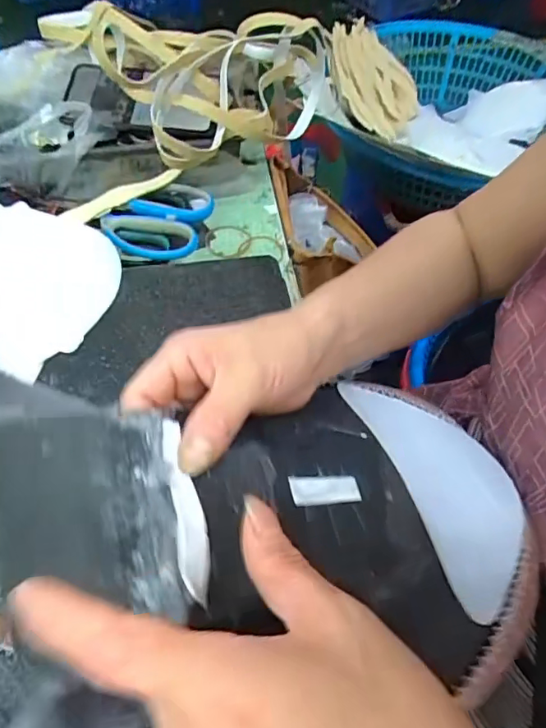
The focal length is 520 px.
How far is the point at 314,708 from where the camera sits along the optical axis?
0.440 ft

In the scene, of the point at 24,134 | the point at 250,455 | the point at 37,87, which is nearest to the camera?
the point at 250,455

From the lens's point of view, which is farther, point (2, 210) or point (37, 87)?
point (37, 87)

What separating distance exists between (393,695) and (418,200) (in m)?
0.856

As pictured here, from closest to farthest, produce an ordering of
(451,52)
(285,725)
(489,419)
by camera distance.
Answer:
(285,725) < (489,419) < (451,52)

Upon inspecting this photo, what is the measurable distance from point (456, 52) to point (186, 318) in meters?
0.929

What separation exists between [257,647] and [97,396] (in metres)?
0.266

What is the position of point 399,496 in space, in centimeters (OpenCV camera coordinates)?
(6.9, 7.2, 28.2)

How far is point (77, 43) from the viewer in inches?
20.16

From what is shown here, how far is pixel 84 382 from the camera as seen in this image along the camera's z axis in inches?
15.03

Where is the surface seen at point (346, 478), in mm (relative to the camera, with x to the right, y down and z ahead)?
(39, 61, 274)

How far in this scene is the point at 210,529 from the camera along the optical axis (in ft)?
0.690

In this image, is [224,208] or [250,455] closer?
[250,455]

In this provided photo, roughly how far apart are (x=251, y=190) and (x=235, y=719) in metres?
0.496

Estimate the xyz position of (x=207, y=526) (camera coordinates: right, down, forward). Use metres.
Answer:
(-0.026, 0.065, 0.208)

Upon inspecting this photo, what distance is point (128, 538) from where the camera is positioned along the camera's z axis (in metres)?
0.197

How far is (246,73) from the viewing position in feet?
1.900

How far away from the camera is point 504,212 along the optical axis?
0.355 metres

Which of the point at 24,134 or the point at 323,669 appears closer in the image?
the point at 323,669

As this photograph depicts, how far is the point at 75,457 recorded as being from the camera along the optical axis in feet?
0.685

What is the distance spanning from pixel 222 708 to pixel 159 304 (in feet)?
1.102

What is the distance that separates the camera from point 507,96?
1.022m

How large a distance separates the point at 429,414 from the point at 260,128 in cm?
32.6
